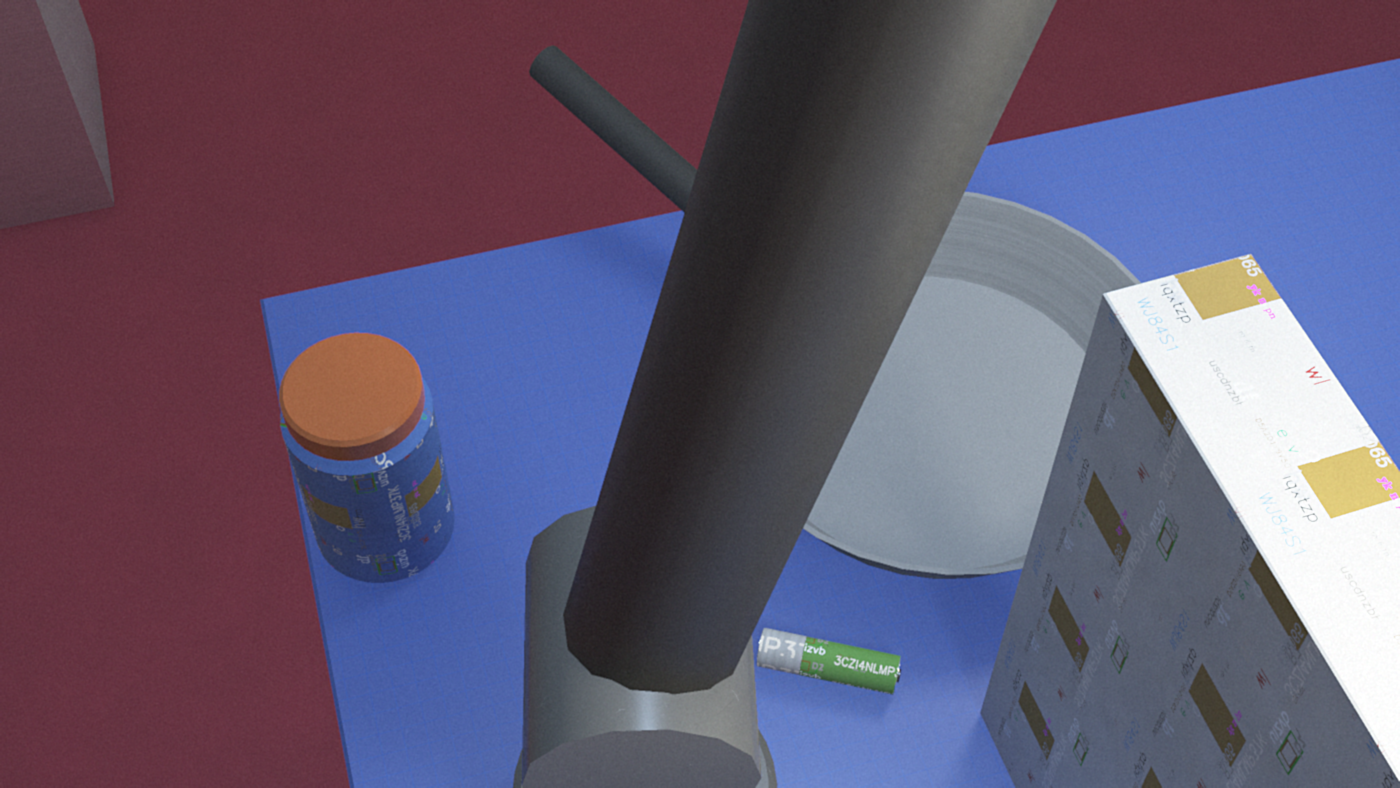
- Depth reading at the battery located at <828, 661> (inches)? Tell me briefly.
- 32.3 in.
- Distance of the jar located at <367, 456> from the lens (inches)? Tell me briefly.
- Close to 30.6 in.
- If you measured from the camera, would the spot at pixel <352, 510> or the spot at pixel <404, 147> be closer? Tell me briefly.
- The closer one is the spot at pixel <352, 510>.
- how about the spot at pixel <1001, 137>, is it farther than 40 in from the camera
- Yep.
